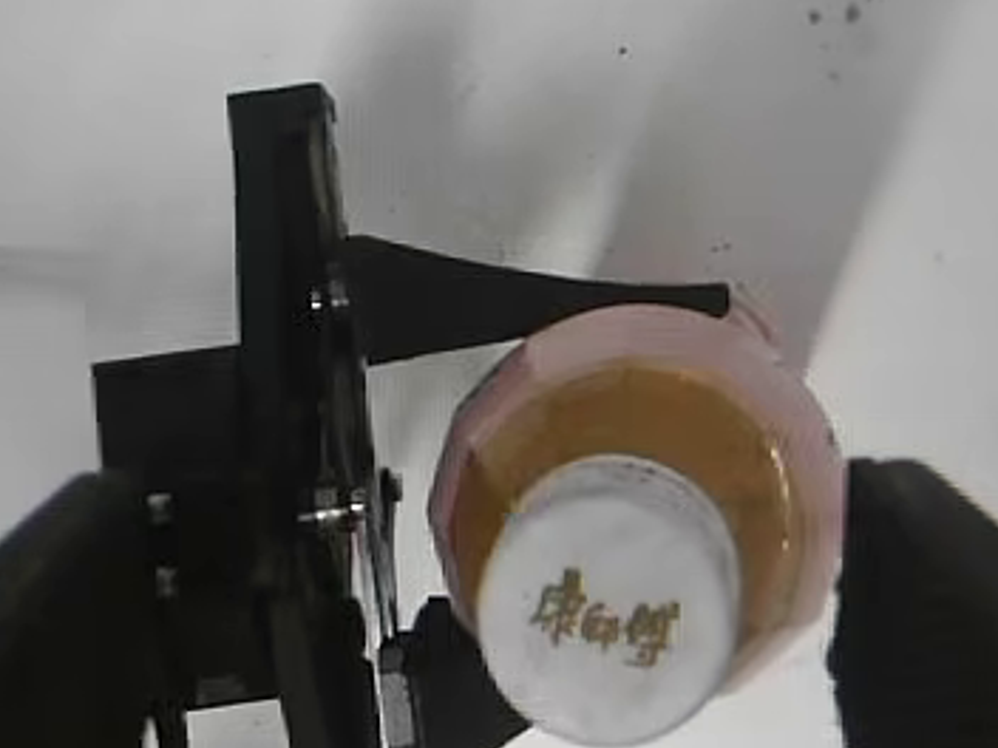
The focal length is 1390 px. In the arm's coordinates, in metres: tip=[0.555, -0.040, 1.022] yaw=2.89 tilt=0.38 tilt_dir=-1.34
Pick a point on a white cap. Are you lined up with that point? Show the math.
White cap: pixel (608, 587)
Going straight down, the gripper lands at: (559, 462)
Offset right in the picture ~ 0.007 m
Offset up in the picture ~ -0.012 m
Picture right, in the arm's axes = (cos(yaw), sin(yaw)) = (cos(2.89), sin(2.89)) = (-0.969, 0.249)
Picture up, in the arm's axes = (-sin(yaw), cos(yaw)) = (-0.249, -0.969)
Move = offset right * picture right + offset up * picture up = 0.007 * (-0.969, 0.249) + (-0.012) * (-0.249, -0.969) = (-0.004, 0.013) m
New position = tip + move = (0.555, -0.040) + (-0.004, 0.013) = (0.551, -0.027) m
Length of the move = sqrt((-0.004)**2 + 0.013**2) = 0.014 m
Lined up (within 0.02 m)? 0.014 < 0.02, so yes
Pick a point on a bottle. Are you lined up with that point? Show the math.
Bottle: pixel (639, 480)
Going straight down, the gripper lands at: (559, 462)
Offset right in the picture ~ 0.010 m
Offset up in the picture ~ -0.002 m
Picture right, in the arm's axes = (cos(yaw), sin(yaw)) = (cos(2.89), sin(2.89)) = (-0.969, 0.249)
Picture up, in the arm's axes = (-sin(yaw), cos(yaw)) = (-0.249, -0.969)
Move = offset right * picture right + offset up * picture up = 0.010 * (-0.969, 0.249) + (-0.002) * (-0.249, -0.969) = (-0.009, 0.004) m
New position = tip + move = (0.555, -0.040) + (-0.009, 0.004) = (0.546, -0.036) m
Length of the move = sqrt((-0.009)**2 + 0.004**2) = 0.010 m
Lined up (within 0.02 m)? 0.010 < 0.02, so yes
